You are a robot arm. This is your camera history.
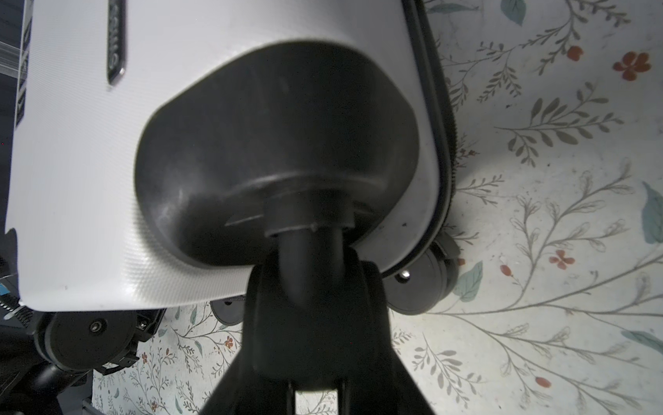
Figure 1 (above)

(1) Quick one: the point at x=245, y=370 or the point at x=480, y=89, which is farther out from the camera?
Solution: the point at x=480, y=89
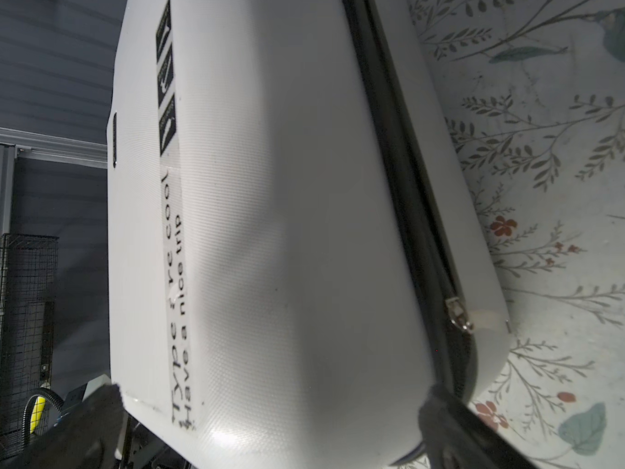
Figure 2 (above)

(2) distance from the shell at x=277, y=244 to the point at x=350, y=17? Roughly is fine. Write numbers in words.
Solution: one hundred thirty millimetres
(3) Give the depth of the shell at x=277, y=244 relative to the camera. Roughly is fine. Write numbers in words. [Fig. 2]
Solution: one hundred nine millimetres
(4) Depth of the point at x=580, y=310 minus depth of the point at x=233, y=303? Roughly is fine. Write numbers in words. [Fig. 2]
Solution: ninety-nine millimetres
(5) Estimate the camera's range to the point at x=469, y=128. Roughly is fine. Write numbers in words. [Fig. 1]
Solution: two hundred twenty-three millimetres
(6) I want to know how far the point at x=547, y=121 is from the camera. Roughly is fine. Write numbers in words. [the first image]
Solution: one hundred ninety-seven millimetres
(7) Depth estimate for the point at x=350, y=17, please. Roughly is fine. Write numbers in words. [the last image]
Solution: one hundred sixty-six millimetres
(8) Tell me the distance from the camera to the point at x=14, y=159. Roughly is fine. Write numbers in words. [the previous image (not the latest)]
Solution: one hundred sixty-four millimetres
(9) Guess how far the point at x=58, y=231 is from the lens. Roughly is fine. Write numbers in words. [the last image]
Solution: six hundred seventy-five millimetres
